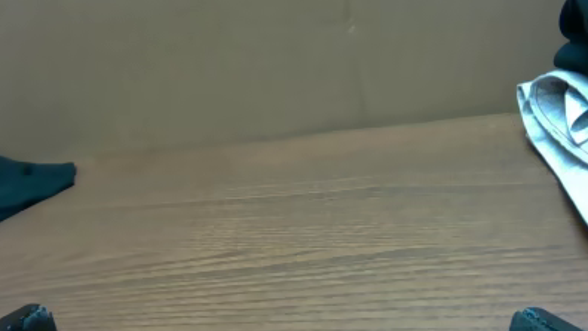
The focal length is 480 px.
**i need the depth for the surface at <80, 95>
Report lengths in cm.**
70.6 cm

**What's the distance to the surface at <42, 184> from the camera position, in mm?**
686 mm

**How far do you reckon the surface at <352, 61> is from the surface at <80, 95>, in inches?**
16.0 in

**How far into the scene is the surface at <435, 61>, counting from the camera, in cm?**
58.1 cm

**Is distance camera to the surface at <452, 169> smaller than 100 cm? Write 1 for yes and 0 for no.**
1

